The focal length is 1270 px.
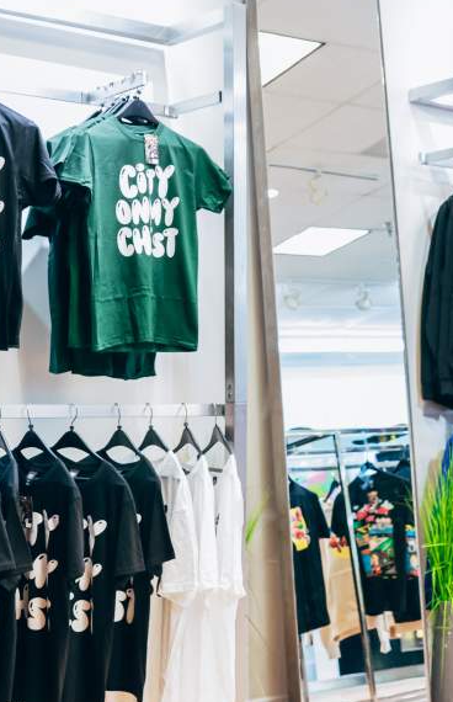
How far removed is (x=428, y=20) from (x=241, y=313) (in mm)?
1912

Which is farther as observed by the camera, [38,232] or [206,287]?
[206,287]

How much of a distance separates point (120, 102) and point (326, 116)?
1.03 m

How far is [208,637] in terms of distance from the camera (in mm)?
3826

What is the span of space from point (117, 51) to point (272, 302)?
3.35 ft

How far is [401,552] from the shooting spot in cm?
470

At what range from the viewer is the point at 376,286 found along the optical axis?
480 centimetres

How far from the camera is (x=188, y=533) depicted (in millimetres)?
3808

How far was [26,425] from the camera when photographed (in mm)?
4028

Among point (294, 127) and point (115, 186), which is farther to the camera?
point (294, 127)

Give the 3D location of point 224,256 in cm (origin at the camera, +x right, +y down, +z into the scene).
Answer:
(-1, -33, 442)

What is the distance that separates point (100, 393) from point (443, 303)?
5.05ft

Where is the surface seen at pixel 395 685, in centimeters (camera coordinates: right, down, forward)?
(61, 120, 455)

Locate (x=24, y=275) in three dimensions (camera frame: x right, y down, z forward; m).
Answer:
(-0.64, -0.24, 4.02)

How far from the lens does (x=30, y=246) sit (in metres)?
4.03

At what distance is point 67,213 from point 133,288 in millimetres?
299

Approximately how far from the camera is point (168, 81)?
14.5ft

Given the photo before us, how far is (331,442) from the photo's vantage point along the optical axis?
4584mm

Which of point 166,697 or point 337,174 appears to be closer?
point 166,697

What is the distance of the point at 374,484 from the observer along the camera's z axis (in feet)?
15.3

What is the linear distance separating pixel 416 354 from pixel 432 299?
0.23 meters
